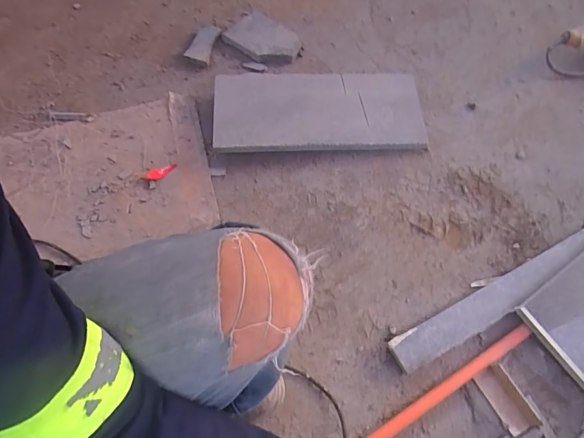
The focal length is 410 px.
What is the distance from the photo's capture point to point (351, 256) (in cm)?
77.8

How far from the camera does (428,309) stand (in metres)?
0.736

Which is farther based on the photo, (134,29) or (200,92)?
(134,29)

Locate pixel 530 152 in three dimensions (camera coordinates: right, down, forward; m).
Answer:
(0.518, -0.145, 0.891)

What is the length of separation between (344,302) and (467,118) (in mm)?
529

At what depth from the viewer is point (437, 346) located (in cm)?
67.7

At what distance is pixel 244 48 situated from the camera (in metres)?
1.000

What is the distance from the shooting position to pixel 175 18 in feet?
3.509

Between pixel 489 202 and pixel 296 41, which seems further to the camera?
pixel 296 41

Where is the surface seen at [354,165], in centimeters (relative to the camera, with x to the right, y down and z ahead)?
(13.3, -11.2, 86.3)

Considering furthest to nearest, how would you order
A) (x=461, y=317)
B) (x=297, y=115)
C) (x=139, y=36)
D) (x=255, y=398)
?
(x=139, y=36) → (x=297, y=115) → (x=461, y=317) → (x=255, y=398)

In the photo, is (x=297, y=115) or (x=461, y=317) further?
(x=297, y=115)

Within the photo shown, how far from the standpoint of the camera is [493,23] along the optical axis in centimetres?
120.7

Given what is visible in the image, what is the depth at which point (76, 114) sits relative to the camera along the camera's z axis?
2.919ft

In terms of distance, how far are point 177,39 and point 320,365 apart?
84.1cm

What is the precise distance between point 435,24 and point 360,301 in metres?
0.840

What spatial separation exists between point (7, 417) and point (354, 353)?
1.863ft

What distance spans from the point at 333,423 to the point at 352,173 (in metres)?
0.471

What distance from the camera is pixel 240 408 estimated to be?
1.176 ft

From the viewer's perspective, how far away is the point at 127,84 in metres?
0.953

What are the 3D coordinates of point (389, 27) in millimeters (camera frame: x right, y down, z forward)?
(265, -519, 1110)

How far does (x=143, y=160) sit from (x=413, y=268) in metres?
0.593

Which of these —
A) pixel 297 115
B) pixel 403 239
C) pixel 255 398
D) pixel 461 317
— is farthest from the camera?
pixel 297 115
